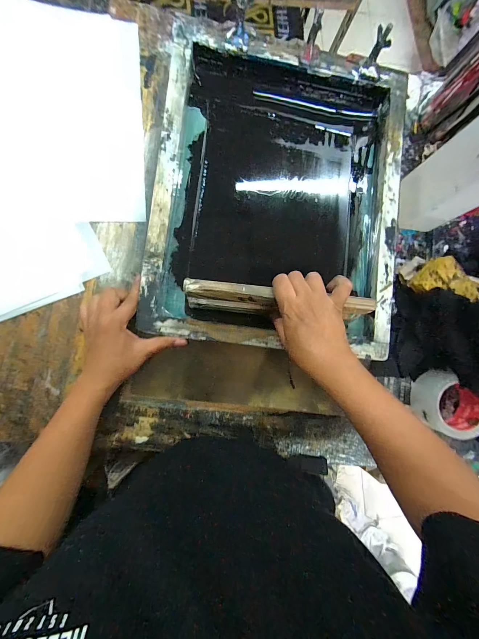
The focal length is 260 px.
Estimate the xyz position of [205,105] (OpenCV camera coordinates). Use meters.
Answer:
(-0.060, -0.374, 0.454)

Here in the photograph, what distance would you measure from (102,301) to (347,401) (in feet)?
1.147

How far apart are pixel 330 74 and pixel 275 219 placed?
0.266m

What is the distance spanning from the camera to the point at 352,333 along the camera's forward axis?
0.436m

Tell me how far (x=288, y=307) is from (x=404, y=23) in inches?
79.07

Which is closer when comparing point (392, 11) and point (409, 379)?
point (409, 379)

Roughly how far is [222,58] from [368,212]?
14.19 inches

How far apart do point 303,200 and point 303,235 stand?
0.061 metres

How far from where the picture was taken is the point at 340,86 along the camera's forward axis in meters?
0.465

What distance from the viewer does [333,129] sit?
47.7 cm

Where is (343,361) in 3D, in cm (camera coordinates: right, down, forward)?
(12.3, 4.9, 30.7)

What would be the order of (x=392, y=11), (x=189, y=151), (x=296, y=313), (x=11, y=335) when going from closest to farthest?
(x=296, y=313) < (x=11, y=335) < (x=189, y=151) < (x=392, y=11)

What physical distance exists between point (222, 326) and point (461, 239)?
47.1 cm

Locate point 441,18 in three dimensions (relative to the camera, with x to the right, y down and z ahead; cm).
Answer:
(99.9, -149.0, 128.2)

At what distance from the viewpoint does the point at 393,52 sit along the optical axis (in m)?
1.443

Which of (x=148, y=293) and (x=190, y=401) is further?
(x=190, y=401)

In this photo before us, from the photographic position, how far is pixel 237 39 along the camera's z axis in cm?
42.8

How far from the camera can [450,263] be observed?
0.424 m

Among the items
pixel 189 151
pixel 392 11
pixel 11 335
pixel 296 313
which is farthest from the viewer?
pixel 392 11

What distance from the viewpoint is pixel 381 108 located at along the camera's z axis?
473mm

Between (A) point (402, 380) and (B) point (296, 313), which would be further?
(A) point (402, 380)

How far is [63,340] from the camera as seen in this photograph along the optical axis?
402 millimetres

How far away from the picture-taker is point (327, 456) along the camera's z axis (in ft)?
1.439
